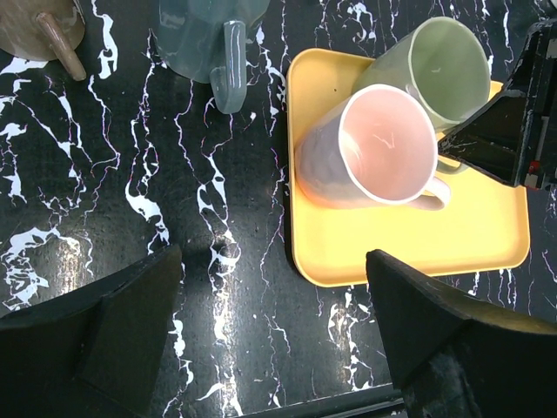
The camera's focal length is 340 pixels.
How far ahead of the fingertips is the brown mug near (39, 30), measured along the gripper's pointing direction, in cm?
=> approximately 14.5 centimeters
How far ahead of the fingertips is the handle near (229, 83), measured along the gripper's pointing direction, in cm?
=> approximately 14.1 centimeters
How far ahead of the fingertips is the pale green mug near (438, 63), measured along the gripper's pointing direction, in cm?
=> approximately 21.6 centimeters
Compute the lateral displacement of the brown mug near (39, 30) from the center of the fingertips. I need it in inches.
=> 6.0 inches left
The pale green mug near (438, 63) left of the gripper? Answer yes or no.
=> no
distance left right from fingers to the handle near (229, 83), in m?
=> 0.034 meters left
